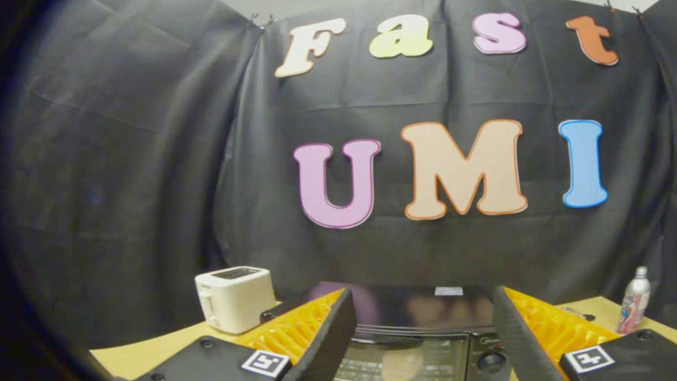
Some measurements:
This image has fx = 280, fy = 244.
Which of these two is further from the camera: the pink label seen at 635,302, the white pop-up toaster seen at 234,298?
The white pop-up toaster
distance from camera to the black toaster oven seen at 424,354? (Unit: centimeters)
28.4 cm
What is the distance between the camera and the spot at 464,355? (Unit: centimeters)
25.8 cm
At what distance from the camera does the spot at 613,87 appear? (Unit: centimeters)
54.5 cm
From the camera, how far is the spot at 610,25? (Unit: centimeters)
53.0 cm
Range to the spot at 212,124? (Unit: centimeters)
106.8 cm
